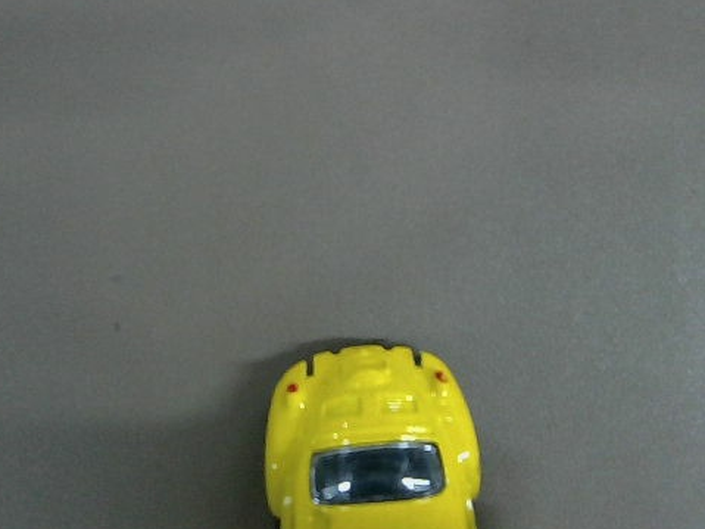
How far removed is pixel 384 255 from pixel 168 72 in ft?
0.227

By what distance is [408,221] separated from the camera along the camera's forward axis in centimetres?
16.8

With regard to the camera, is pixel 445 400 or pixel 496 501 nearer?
pixel 445 400

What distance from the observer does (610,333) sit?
17.1cm

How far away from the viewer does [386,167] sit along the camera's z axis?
0.167m

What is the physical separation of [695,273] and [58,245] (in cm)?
15.7

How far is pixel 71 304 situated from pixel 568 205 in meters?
0.125

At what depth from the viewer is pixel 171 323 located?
0.167 metres

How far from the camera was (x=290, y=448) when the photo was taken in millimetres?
145

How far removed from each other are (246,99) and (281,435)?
80 mm

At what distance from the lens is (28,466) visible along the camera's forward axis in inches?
6.57

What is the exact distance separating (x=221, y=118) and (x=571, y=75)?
87mm

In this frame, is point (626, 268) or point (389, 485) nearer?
point (389, 485)

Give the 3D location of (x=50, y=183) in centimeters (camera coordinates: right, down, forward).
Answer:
(-7.4, -2.0, 16.4)

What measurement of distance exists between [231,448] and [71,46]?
0.348ft

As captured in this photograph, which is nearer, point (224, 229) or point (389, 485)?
point (389, 485)

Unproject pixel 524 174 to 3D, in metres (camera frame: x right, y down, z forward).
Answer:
(0.042, -0.022, 0.169)

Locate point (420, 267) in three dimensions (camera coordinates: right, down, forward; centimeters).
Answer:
(1.7, 0.1, 16.9)

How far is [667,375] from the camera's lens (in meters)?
0.172

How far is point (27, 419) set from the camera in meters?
0.166

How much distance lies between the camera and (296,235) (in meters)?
0.167
